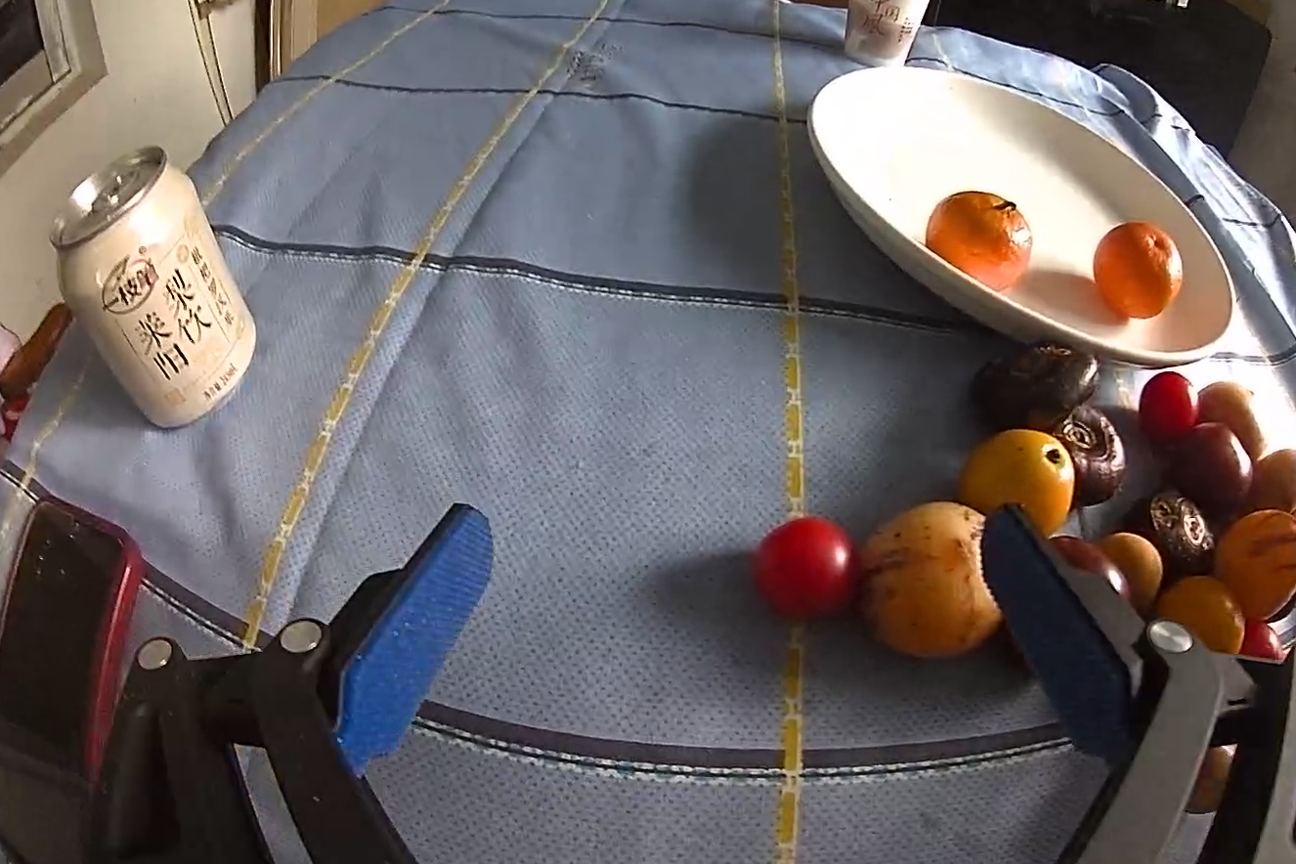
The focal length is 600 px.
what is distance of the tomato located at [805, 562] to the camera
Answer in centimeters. 14.4 cm.
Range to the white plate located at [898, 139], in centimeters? 32.8 cm.
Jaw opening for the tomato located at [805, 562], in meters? 0.026 m.
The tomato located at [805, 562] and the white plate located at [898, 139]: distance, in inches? 10.5 in.
